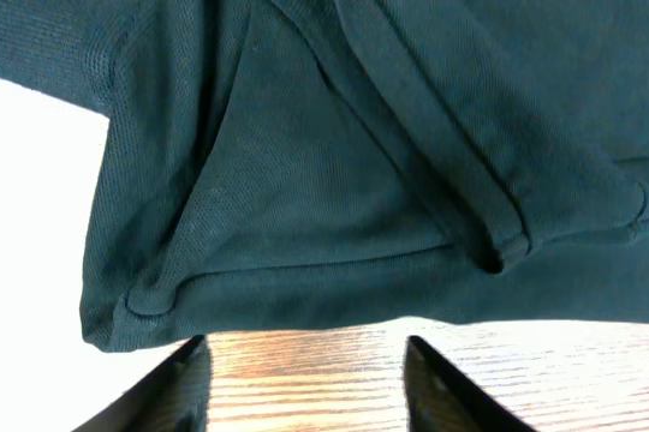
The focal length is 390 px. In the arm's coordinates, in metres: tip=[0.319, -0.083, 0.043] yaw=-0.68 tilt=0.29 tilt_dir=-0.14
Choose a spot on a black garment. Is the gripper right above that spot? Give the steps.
Black garment: pixel (373, 148)
Going straight down, the gripper lands at: (272, 266)
Gap right in the image: about 0.039 m
Gap up in the image: about 0.043 m
Image right, in the arm's axes = (cos(yaw), sin(yaw)) = (cos(-0.68), sin(-0.68)) = (0.778, -0.629)
Image up, in the arm's axes = (-sin(yaw), cos(yaw)) = (0.629, 0.778)
Move = gap right * image right + gap up * image up = 0.039 * (0.778, -0.629) + 0.043 * (0.629, 0.778) = (0.057, 0.009) m
New position = tip + move = (0.319, -0.083) + (0.057, 0.009) = (0.376, -0.074) m
Distance to move = sqrt(0.057^2 + 0.009^2) = 0.058 m
Lined up (within 0.02 m)? 0.058 >= 0.02, so no
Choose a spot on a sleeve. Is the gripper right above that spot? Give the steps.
Sleeve: pixel (41, 42)
Going straight down, the gripper lands at: (272, 266)
Gap right in the image: about -0.060 m
Gap up in the image: about 0.075 m
Image right, in the arm's axes = (cos(yaw), sin(yaw)) = (cos(-0.68), sin(-0.68)) = (0.778, -0.629)
Image up, in the arm's axes = (-sin(yaw), cos(yaw)) = (0.629, 0.778)
Move = gap right * image right + gap up * image up = -0.060 * (0.778, -0.629) + 0.075 * (0.629, 0.778) = (0.000, 0.096) m
New position = tip + move = (0.319, -0.083) + (0.000, 0.096) = (0.319, 0.013) m
Distance to move = sqrt(0.000^2 + 0.096^2) = 0.096 m
Lined up (within 0.02 m)? 0.096 >= 0.02, so no
